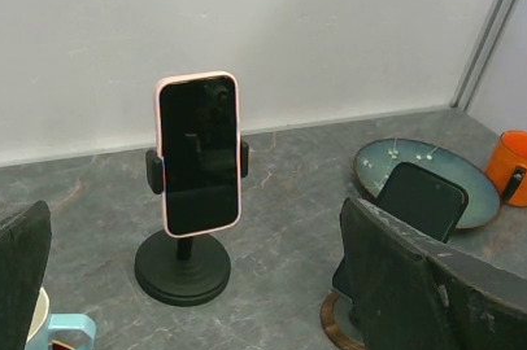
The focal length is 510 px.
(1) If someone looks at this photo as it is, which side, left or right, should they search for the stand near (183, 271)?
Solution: Left
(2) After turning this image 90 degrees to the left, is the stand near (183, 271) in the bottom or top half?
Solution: Bottom
